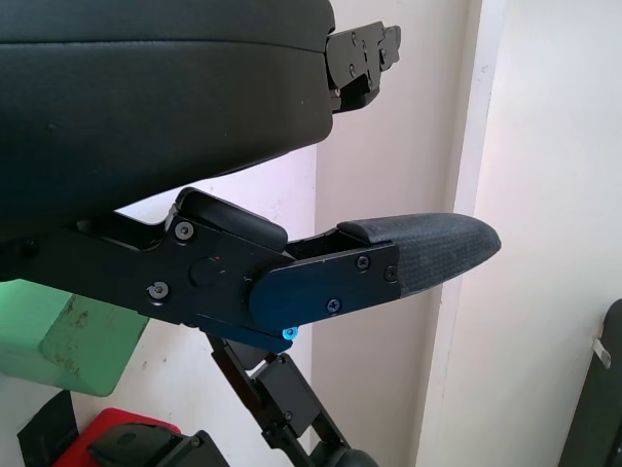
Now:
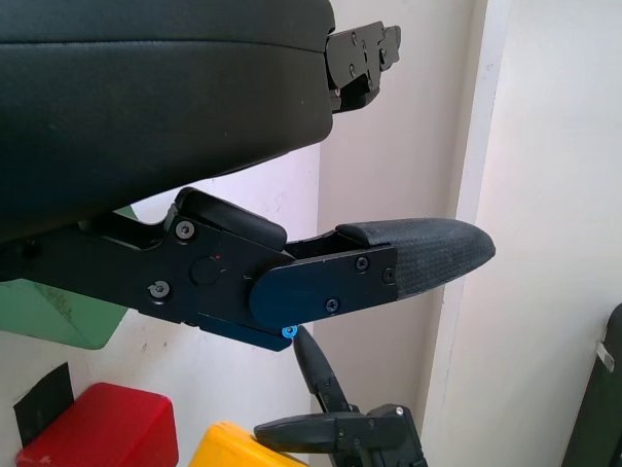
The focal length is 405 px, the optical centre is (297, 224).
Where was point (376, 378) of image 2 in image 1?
[376, 377]
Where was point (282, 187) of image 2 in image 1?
[279, 194]
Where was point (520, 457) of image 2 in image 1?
[519, 452]
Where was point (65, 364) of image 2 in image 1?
[67, 391]
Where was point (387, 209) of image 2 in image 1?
[384, 210]
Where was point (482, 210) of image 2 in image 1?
[479, 209]
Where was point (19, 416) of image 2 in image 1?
[22, 443]
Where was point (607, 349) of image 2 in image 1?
[603, 345]
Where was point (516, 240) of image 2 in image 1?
[513, 238]
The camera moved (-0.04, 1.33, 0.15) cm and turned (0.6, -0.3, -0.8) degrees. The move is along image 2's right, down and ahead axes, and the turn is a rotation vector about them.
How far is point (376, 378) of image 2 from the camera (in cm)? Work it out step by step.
Match in image 1: (376, 377)
Lens distortion: small
With the camera's turn undone = (376, 377) rotated by (-0.6, 0.3, 0.8) degrees = (376, 383)
Shift in y = 383 − 378 = 5 px, too small to triangulate
Depth by eye ≈ 83.7 cm
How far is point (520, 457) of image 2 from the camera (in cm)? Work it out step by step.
Match in image 1: (519, 452)
Lens distortion: small
With the camera's turn undone = (519, 452) rotated by (-0.6, 0.3, 0.8) degrees = (520, 461)
Shift in y = 461 − 457 = 4 px, too small to triangulate
Depth by eye ≈ 95.9 cm
